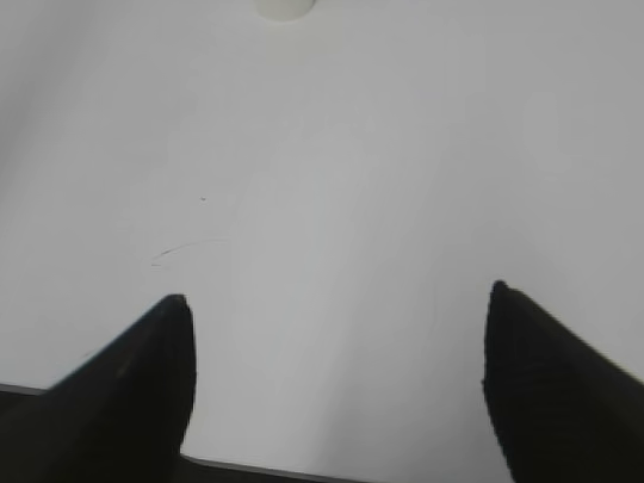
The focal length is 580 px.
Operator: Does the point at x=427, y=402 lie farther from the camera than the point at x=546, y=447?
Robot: Yes
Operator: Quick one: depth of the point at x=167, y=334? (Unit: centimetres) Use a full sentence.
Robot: The point at x=167, y=334 has a depth from the camera of 10.5 centimetres.
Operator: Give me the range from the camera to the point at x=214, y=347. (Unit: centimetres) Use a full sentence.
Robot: Along the camera's viewing axis, the point at x=214, y=347 is 35.8 centimetres out.
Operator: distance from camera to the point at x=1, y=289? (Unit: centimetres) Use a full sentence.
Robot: The point at x=1, y=289 is at a depth of 38.7 centimetres.
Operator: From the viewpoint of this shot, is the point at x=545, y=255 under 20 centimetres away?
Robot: No
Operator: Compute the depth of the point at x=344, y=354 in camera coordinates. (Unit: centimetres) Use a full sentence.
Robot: In this image, the depth of the point at x=344, y=354 is roughly 35.1 centimetres.
